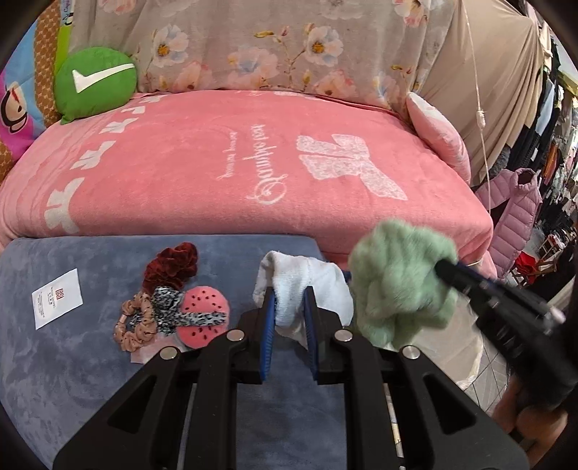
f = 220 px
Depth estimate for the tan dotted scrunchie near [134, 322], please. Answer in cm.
18.7 centimetres
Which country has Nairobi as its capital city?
Kenya
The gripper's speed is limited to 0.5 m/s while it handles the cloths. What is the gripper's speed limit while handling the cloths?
0.5 m/s
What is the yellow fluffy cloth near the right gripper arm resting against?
The fluffy cloth is mint green, not yellow.
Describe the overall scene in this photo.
A black robot gripper reaches over a dark blue-grey surface holding hair scrunchies, a printed card and crumpled cloths. Behind it is a bed with a pink cover and a green cushion, in front of a floral curtain. Clothes hang at the right side of the room.
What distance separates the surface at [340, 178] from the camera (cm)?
39.6 centimetres
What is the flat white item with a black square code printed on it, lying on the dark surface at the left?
It is a white paper or card with a QR-style code on it.
